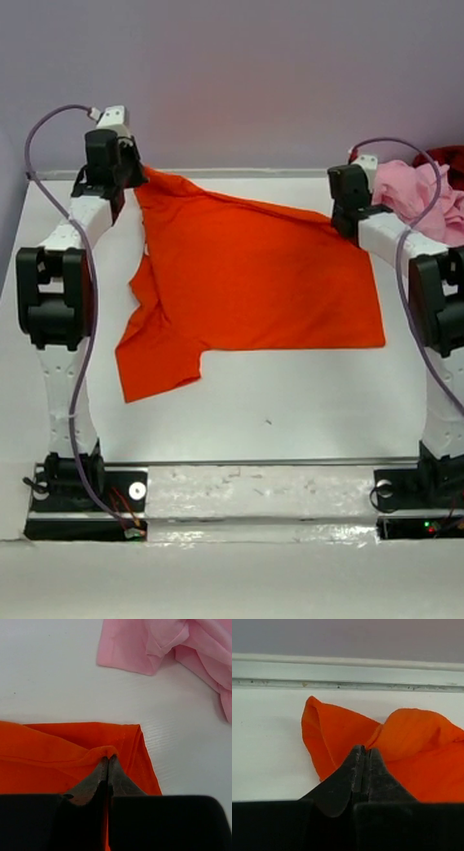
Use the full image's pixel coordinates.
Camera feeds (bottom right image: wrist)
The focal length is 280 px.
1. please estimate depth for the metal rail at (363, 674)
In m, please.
0.322
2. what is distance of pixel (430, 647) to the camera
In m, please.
0.300
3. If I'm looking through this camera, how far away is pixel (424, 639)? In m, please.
0.284
